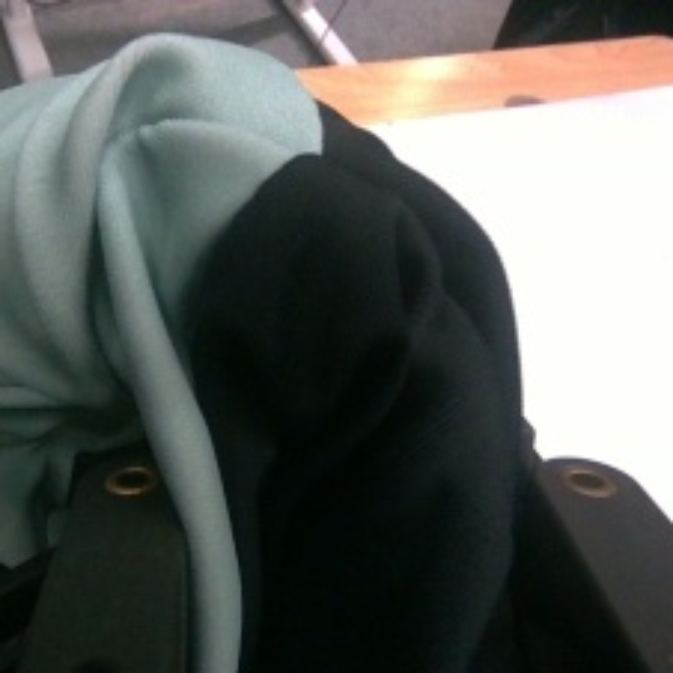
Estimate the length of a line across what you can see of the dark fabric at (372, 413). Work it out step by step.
Actual size ≈ 3.5 cm
Edges: (209, 421), (519, 407)
Size in the image = √((519 - 209)² + (421 - 407)²) = 310 px
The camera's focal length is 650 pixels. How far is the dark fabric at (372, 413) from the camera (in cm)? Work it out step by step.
Distance from the camera = focal length × actual size / size in the image = 650 × 3.5 / 310 = 7.3 cm
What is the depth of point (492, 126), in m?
0.42
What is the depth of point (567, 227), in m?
0.37
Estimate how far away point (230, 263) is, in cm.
7.0
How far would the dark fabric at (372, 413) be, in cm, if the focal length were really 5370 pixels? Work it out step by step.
Distance from the camera = focal length × actual size / size in the image = 5370 × 3.5 / 310 = 60.6 cm
